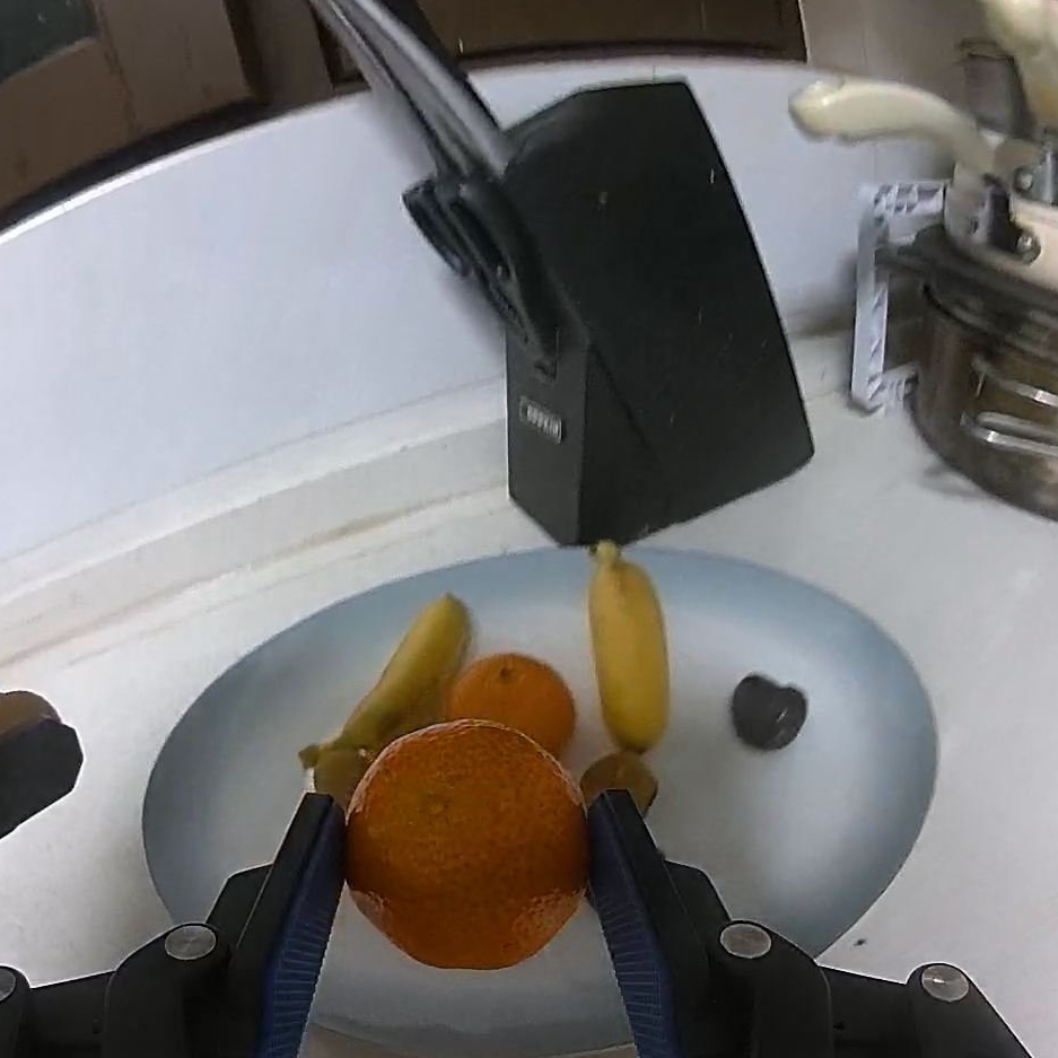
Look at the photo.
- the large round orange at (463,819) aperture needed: 1.6 inches
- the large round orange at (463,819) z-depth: 4.3 inches
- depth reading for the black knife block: 12.4 inches
